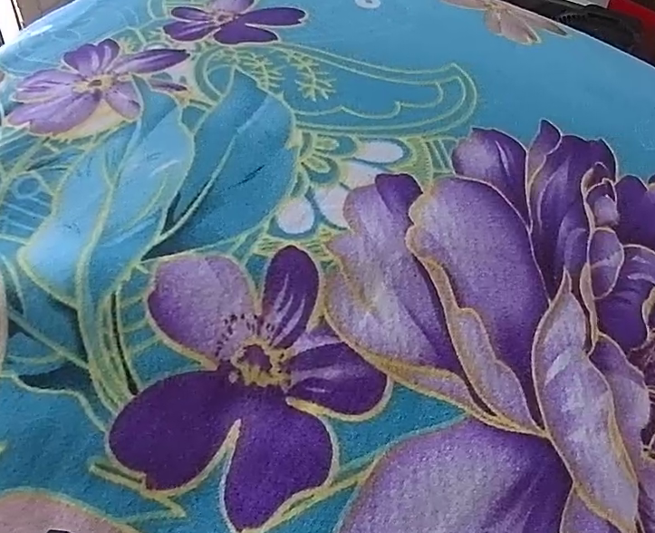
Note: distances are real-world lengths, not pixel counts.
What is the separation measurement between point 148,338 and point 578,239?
13.5 centimetres

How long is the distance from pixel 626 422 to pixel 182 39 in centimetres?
23.6

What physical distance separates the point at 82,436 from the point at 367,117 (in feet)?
0.479

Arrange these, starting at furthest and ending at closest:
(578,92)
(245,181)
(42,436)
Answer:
(578,92) > (245,181) > (42,436)

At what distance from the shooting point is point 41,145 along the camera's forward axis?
0.608ft

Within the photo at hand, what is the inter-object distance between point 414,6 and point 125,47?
14.6cm

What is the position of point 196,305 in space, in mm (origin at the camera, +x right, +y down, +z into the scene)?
(-33, 9, 139)

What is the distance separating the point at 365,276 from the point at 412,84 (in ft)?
0.348

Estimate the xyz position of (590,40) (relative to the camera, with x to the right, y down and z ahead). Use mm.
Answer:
(146, -134, 273)

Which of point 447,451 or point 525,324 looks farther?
point 525,324

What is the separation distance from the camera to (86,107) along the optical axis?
0.202 metres

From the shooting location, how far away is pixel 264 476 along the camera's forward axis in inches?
4.64

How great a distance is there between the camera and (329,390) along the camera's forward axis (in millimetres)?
132

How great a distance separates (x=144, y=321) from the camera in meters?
0.135

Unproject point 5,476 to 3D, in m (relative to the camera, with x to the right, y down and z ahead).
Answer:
(-0.078, 0.047, 0.110)

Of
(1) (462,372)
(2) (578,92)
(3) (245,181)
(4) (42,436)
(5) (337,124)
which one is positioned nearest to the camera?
(4) (42,436)

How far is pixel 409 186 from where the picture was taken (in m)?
0.179

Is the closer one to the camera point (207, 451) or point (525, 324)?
point (207, 451)

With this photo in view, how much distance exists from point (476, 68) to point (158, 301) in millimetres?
176

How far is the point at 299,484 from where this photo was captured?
11.7 centimetres

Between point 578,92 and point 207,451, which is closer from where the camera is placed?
point 207,451

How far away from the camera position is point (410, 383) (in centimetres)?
13.4

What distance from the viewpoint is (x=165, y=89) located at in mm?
212
